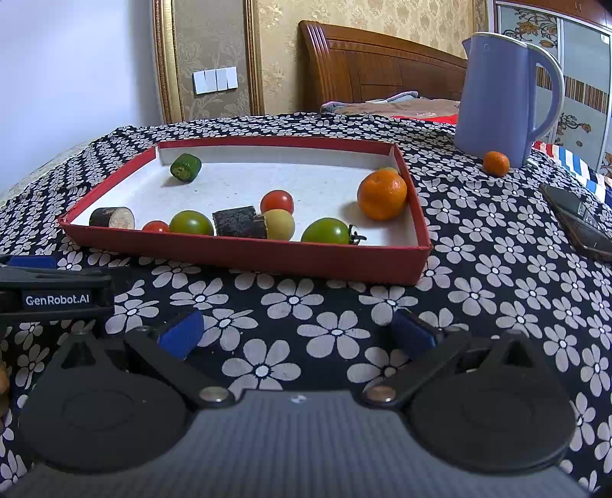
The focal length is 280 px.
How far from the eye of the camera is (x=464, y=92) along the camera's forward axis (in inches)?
15.95

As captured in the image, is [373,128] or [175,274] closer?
[175,274]

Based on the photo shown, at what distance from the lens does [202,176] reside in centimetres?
32.4

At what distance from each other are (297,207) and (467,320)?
0.562ft

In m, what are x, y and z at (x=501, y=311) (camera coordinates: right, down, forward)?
(0.131, 0.044, 0.145)

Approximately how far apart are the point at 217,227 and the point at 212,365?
0.092 m

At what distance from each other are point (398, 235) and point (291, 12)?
1272 millimetres

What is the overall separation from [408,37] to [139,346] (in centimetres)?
202.8

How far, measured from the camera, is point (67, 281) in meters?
0.101

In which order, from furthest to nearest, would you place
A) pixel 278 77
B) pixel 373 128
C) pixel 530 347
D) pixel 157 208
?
pixel 278 77, pixel 373 128, pixel 157 208, pixel 530 347

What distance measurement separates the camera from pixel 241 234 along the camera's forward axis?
0.187 meters

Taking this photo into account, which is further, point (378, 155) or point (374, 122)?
point (374, 122)

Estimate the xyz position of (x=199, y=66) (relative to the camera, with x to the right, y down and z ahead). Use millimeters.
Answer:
(-369, -659, 869)

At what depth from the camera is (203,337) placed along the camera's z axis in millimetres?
142

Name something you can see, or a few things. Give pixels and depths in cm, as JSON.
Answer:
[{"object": "blue jug", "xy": [497, 99], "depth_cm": 34.0}, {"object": "red tray", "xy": [244, 254], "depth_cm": 18.2}, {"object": "flowered cloth", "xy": [332, 329], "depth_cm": 15.0}]

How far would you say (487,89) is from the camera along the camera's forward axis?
1.139 feet

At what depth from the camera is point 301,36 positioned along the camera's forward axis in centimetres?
105.6

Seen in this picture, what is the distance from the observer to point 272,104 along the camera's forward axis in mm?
1149
